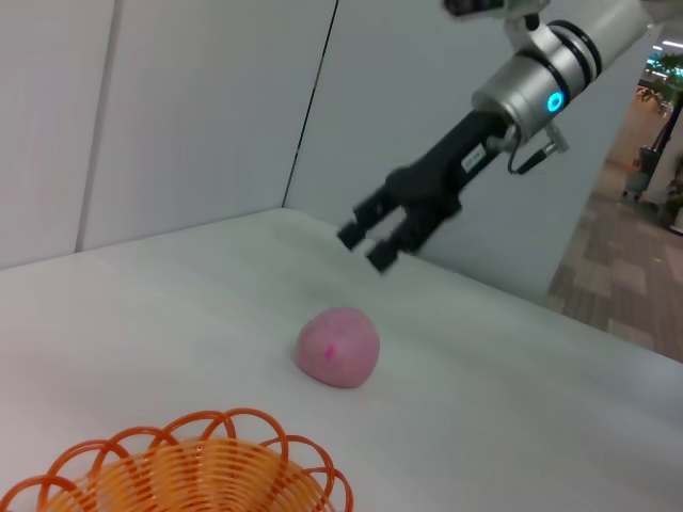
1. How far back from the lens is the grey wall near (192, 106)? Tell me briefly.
Looking through the camera, the grey wall near (192, 106) is about 657 millimeters away.
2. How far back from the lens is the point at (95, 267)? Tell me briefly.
Looking through the camera, the point at (95, 267) is about 573 millimeters away.
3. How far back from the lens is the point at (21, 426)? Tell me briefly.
Looking through the camera, the point at (21, 426) is about 361 millimeters away.
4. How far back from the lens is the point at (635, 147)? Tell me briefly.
Looking through the camera, the point at (635, 147) is about 5238 millimeters away.
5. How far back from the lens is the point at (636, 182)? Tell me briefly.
Looking through the camera, the point at (636, 182) is about 5263 millimeters away.
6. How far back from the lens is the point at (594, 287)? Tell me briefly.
Looking through the camera, the point at (594, 287) is about 3285 millimeters away.
